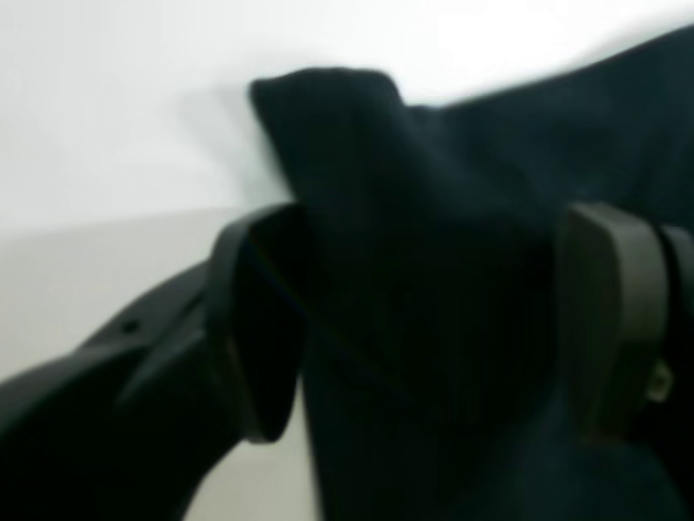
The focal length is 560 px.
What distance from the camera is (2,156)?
0.126 m

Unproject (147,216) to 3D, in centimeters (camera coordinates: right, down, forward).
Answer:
(-4.0, -0.9, 12.4)

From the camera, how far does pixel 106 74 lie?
0.407 ft

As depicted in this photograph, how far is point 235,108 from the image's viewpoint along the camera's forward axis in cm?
12.4

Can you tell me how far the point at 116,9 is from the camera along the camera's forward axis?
124 mm

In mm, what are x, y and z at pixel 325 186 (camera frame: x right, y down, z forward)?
(-4, -14, 111)

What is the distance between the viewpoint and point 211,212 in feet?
0.407

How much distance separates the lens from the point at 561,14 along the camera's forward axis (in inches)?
4.81

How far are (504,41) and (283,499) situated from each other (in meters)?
0.111

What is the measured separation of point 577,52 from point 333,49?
0.183 ft

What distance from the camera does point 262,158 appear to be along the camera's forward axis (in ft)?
0.396

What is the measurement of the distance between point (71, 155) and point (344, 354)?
0.226 ft

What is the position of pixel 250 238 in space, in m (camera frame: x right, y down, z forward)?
(-0.015, -0.003, 0.093)

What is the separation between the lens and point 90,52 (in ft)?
0.407

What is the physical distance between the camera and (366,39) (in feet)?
0.398

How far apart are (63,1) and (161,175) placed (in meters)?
0.039

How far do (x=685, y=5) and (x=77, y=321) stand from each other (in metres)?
0.155

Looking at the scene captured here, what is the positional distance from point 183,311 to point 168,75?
0.058 m
